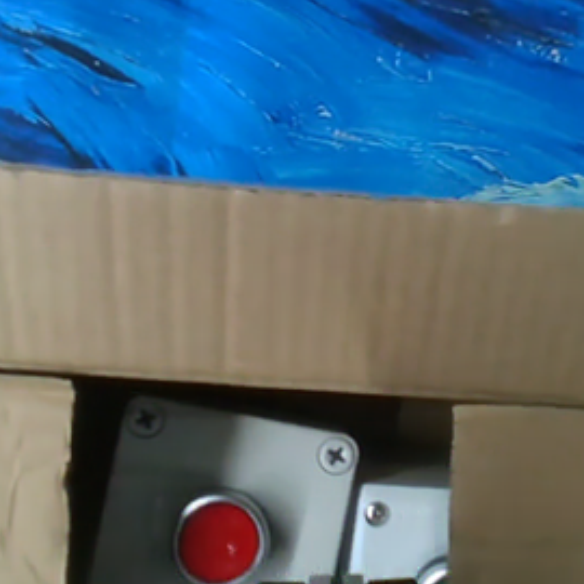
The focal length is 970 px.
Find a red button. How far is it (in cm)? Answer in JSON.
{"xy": [221, 537], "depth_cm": 28.8}
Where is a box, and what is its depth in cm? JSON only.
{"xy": [48, 280], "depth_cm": 23.0}
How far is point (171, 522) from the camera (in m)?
0.298
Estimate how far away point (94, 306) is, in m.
0.233
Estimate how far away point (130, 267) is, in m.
0.228
